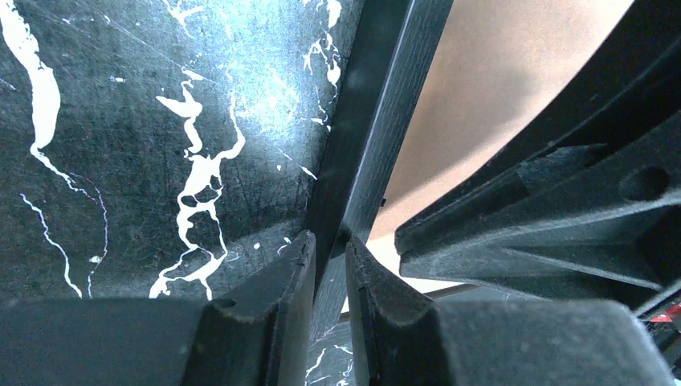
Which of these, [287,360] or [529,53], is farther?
[529,53]

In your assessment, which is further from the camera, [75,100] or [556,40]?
[556,40]

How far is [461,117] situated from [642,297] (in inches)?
3.66

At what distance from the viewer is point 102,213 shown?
0.118 metres

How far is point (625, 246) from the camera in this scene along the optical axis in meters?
0.111

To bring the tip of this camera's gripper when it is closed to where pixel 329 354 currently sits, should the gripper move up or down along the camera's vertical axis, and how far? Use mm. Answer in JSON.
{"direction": "down", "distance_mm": 90}

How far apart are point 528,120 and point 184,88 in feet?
0.547

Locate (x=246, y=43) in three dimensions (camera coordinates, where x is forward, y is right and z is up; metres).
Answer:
(0.114, -0.029, 0.051)

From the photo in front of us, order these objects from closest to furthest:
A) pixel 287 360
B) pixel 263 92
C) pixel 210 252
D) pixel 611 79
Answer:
pixel 287 360, pixel 611 79, pixel 263 92, pixel 210 252

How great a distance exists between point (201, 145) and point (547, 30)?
0.520 feet

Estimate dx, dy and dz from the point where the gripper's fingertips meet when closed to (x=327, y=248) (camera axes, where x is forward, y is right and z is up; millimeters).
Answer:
(3, -1, -5)

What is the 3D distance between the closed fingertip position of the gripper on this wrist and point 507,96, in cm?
10.8

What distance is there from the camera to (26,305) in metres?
0.033

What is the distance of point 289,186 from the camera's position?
15.1cm

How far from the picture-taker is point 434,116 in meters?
0.149

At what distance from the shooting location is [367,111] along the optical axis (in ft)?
0.420

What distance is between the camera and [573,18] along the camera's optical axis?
0.523ft

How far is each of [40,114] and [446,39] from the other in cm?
13.5

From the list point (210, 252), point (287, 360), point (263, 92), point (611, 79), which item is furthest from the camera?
point (210, 252)

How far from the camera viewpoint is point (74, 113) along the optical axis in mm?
100

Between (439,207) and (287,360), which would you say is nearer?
(287,360)

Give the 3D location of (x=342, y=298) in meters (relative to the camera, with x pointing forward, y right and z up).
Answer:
(0.172, 0.004, -0.051)

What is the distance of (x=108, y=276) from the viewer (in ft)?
0.426

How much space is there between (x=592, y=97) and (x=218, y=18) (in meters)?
0.114

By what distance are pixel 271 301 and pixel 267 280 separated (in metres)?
0.016

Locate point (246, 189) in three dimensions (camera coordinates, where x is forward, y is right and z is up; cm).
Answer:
(14.1, -3.6, 0.3)

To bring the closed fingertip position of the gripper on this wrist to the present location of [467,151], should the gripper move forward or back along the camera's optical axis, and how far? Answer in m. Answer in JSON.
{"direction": "forward", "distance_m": 0.022}
